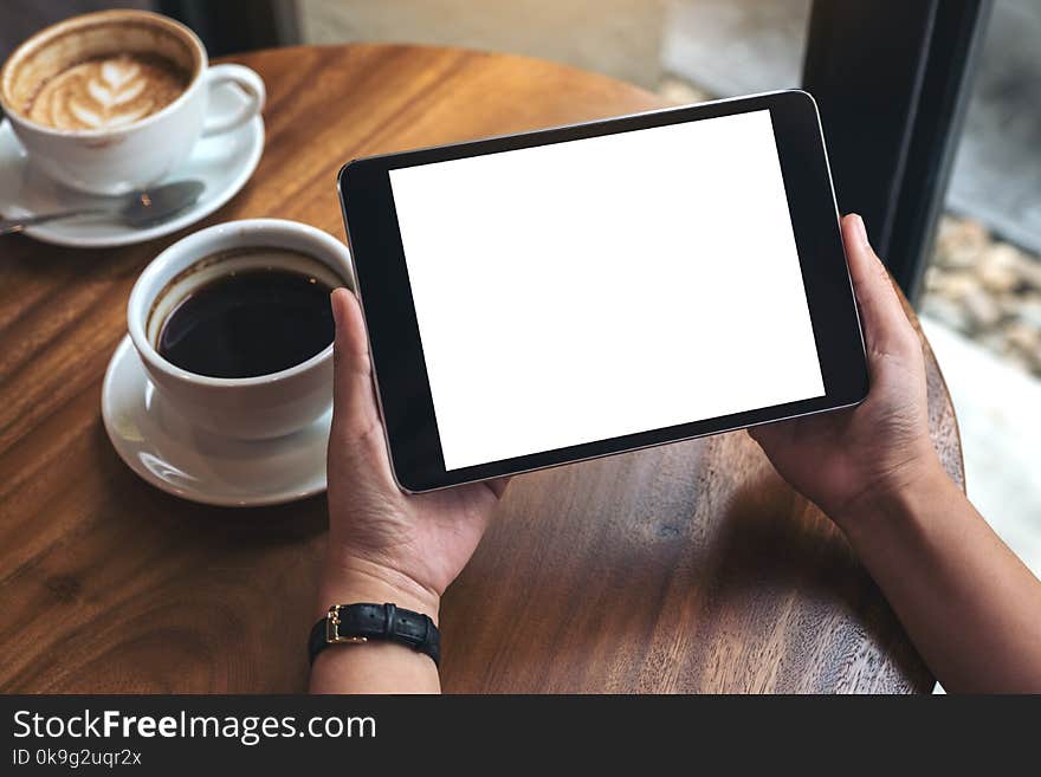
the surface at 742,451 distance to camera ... 77.2 cm
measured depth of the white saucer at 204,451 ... 75.8 cm
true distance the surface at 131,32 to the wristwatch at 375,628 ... 40.6 cm
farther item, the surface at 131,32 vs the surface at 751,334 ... the surface at 131,32
